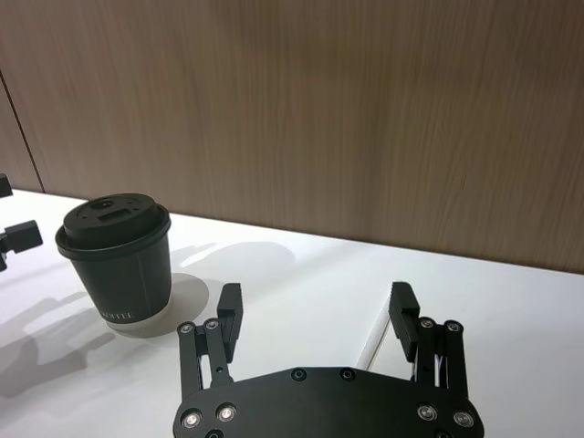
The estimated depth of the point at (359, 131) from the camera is 15.2 inches.
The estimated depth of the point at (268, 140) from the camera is 16.9 inches.
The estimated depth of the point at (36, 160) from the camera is 22.9 inches.
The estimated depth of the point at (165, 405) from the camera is 10.2 inches.
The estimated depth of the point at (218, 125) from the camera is 17.3 inches.
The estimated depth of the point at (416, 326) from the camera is 5.9 inches.
